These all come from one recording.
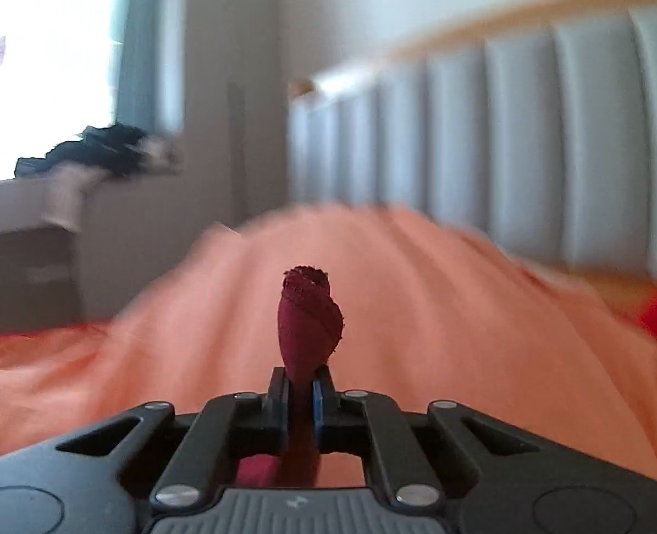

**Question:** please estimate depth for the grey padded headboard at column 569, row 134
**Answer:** around 56 cm

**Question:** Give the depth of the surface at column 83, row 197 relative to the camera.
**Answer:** around 139 cm

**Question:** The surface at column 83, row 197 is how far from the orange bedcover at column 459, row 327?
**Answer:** around 158 cm

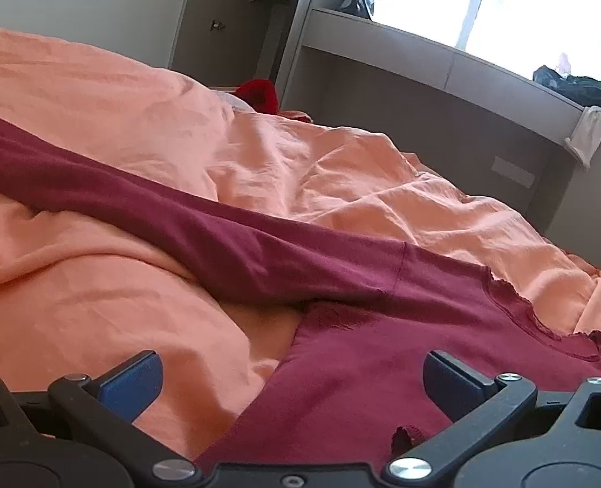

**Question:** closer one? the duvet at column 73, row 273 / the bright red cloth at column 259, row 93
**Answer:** the duvet

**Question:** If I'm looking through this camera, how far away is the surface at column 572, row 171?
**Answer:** around 146 cm

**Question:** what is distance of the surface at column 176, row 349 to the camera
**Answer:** around 18 cm

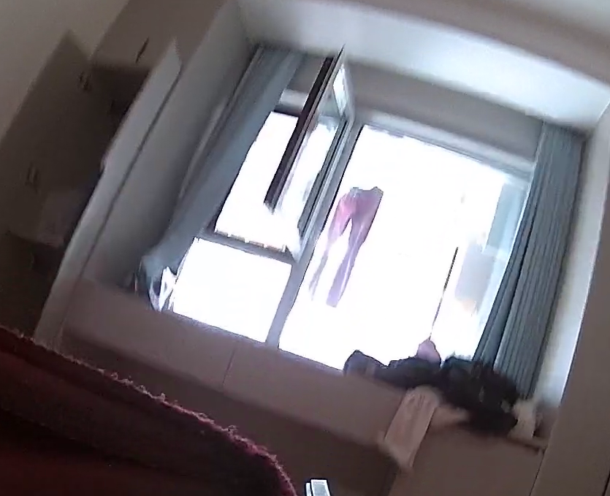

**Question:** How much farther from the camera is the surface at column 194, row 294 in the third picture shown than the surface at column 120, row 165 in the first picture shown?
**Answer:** 121 cm

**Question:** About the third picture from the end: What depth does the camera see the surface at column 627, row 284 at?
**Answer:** around 50 cm

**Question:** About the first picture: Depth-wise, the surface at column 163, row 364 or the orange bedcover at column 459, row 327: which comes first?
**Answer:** the orange bedcover at column 459, row 327

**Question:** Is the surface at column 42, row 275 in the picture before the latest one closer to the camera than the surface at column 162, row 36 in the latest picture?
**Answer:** yes

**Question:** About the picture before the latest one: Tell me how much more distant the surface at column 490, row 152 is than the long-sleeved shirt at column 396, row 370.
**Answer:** around 175 cm

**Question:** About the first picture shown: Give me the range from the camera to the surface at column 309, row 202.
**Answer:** around 131 cm

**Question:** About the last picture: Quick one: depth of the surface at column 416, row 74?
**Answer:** around 273 cm

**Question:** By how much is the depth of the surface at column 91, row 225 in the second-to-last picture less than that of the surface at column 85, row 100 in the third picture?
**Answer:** 227 cm

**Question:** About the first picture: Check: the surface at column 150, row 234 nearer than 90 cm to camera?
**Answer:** no

